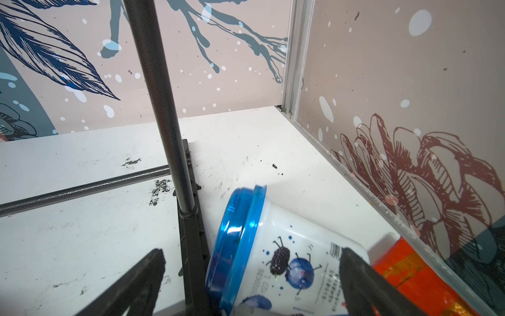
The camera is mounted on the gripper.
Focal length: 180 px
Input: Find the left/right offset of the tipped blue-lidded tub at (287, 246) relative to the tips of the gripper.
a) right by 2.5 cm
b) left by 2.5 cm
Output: a
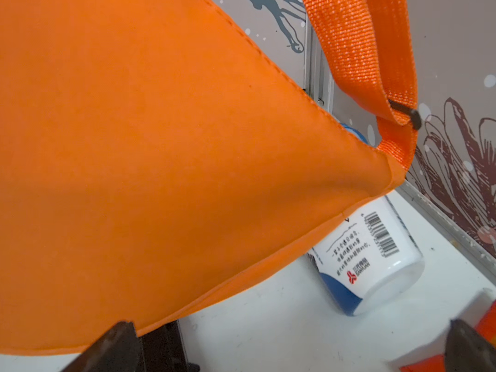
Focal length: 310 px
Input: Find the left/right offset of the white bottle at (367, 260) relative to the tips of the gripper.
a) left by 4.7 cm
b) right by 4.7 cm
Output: b
